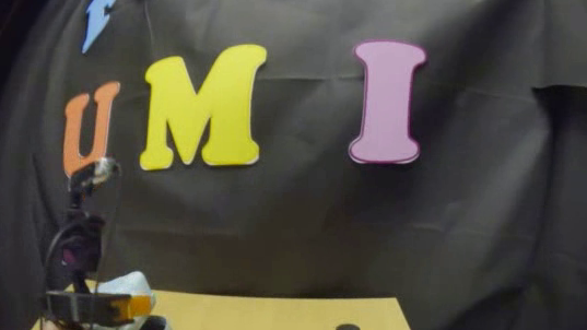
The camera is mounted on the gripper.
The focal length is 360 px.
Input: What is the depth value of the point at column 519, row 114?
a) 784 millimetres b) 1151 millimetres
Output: a)
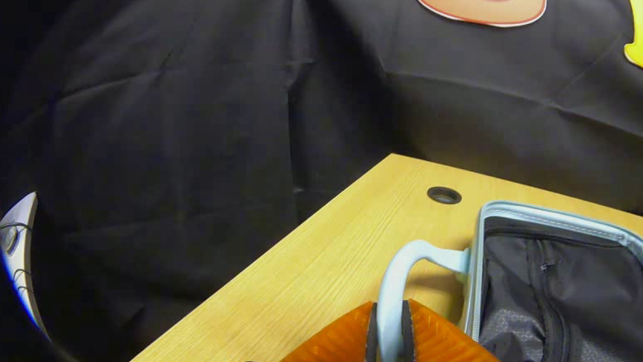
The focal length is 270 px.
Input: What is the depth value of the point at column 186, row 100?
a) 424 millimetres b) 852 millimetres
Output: a)
